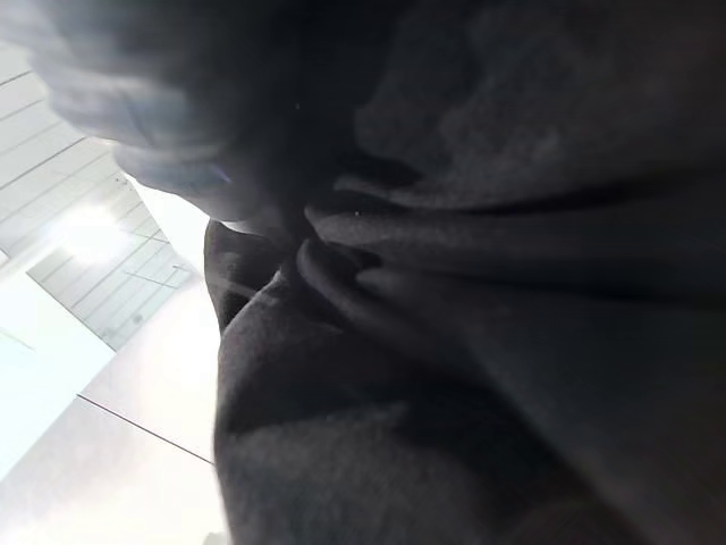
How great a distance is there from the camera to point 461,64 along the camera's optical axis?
6.6 cm

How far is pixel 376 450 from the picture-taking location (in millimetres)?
94

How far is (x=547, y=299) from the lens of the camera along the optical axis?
70mm

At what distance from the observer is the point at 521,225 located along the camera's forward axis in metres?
0.068

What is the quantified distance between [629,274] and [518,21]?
5.2cm

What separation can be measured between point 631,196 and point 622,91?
0.027 m

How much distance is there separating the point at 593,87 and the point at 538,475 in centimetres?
8.5

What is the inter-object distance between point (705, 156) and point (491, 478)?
0.082 meters

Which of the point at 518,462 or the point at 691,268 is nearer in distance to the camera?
the point at 691,268

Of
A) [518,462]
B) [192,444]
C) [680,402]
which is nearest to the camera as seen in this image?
[680,402]

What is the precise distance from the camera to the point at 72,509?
0.879m

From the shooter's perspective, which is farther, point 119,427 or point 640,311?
point 119,427

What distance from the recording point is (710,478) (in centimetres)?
6.2

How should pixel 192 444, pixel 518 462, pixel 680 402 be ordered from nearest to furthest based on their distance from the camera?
pixel 680 402 → pixel 518 462 → pixel 192 444

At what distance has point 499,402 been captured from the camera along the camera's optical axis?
7.8 centimetres

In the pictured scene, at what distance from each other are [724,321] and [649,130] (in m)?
0.041

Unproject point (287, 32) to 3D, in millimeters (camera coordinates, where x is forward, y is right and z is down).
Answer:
(61, -10, -43)

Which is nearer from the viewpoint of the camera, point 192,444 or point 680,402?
point 680,402

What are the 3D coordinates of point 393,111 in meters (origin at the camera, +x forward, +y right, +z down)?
(0.071, 0.009, -0.035)

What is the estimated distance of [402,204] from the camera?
0.077 m

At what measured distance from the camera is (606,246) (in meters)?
0.064

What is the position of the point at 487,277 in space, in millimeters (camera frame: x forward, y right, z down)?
(75, 30, -3)

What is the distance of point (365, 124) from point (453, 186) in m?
0.022
